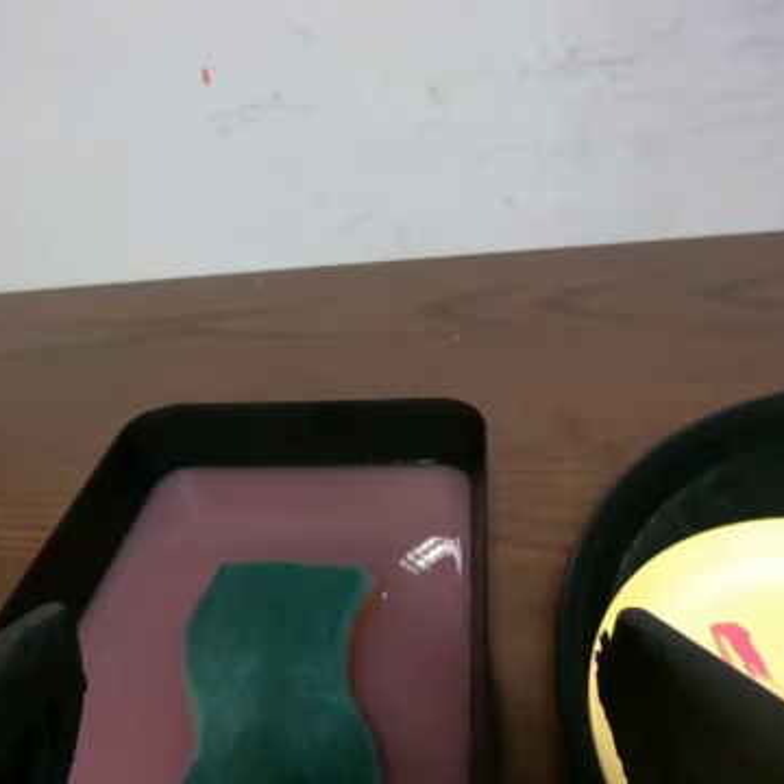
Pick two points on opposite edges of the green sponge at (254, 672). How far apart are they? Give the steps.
Real size ≈ 5.9 cm
Edge pixels: (186, 672), (347, 672)
Size in the image = 347 − 186 = 161 px
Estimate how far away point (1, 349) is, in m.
0.57
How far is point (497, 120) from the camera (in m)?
0.53
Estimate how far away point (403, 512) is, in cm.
34.5
